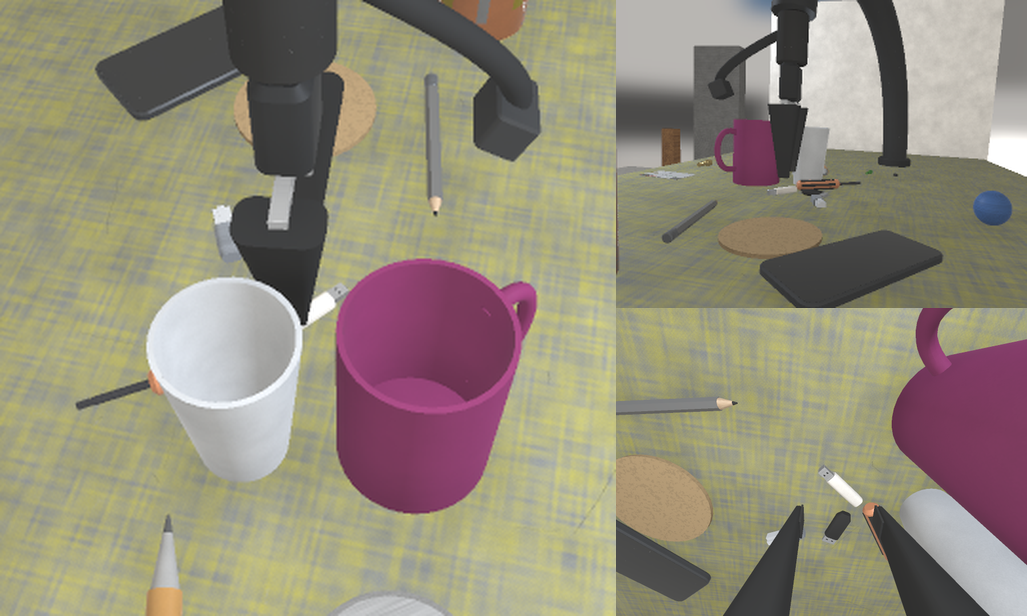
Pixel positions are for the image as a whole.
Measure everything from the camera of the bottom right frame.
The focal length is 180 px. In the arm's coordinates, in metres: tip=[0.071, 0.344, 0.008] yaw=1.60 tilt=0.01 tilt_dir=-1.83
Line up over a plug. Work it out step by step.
Plug: at (840, 486)
Spot straight below the gripper: (836, 490)
Error right in the image: about 0.002 m
Error up in the image: about 0.011 m
Image right, in the arm's axes = (cos(yaw), sin(yaw)) = (cos(1.60), sin(1.60)) = (-0.029, 1.000)
Image up, in the arm's axes = (-sin(yaw), cos(yaw)) = (-1.000, -0.029)
Move = error right * image right + error up * image up = 0.002 * (-0.029, 1.000) + 0.011 * (-1.000, -0.029) = (-0.011, 0.002) m
Goal = tip + move = (0.071, 0.344) + (-0.011, 0.002) = (0.060, 0.346) m
Distance to move = sqrt((-0.011)^2 + 0.002^2) = 0.011 m
Lined up before moving (within 0.02 m)? 0.011 < 0.02, so yes
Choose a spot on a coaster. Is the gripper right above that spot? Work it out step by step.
Coaster: at (661, 498)
Spot straight below the gripper: (836, 490)
Error right in the image: about -0.170 m
Error up in the image: about -0.009 m
Image right, in the arm's axes = (cos(yaw), sin(yaw)) = (cos(1.60), sin(1.60)) = (-0.029, 1.000)
Image up, in the arm's axes = (-sin(yaw), cos(yaw)) = (-1.000, -0.029)
Move = error right * image right + error up * image up = -0.170 * (-0.029, 1.000) + (-0.009) * (-1.000, -0.029) = (0.014, -0.170) m
Goal = tip + move = (0.071, 0.344) + (0.014, -0.170) = (0.085, 0.174) m
Distance to move = sqrt(0.014^2 + (-0.170)^2) = 0.171 m
Lined up (within 0.02 m)? 0.171 >= 0.02, so no
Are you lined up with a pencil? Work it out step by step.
Pencil: at (672, 405)
Spot straight below the gripper: (836, 490)
Error right in the image: about -0.124 m
Error up in the image: about 0.079 m
Image right, in the arm's axes = (cos(yaw), sin(yaw)) = (cos(1.60), sin(1.60)) = (-0.029, 1.000)
Image up, in the arm's axes = (-sin(yaw), cos(yaw)) = (-1.000, -0.029)
Move = error right * image right + error up * image up = -0.124 * (-0.029, 1.000) + 0.079 * (-1.000, -0.029) = (-0.075, -0.126) m
Goal = tip + move = (0.071, 0.344) + (-0.075, -0.126) = (-0.004, 0.218) m
Distance to move = sqrt((-0.075)^2 + (-0.126)^2) = 0.147 m
Lined up (within 0.02 m)? 0.147 >= 0.02, so no
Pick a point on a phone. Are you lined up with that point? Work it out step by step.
Phone: at (656, 566)
Spot straight below the gripper: (836, 490)
Error right in the image: about -0.208 m
Error up in the image: about -0.103 m
Image right, in the arm's axes = (cos(yaw), sin(yaw)) = (cos(1.60), sin(1.60)) = (-0.029, 1.000)
Image up, in the arm's axes = (-sin(yaw), cos(yaw)) = (-1.000, -0.029)
Move = error right * image right + error up * image up = -0.208 * (-0.029, 1.000) + (-0.103) * (-1.000, -0.029) = (0.109, -0.205) m
Goal = tip + move = (0.071, 0.344) + (0.109, -0.205) = (0.180, 0.139) m
Distance to move = sqrt(0.109^2 + (-0.205)^2) = 0.232 m
Lined up (within 0.02 m)? 0.232 >= 0.02, so no
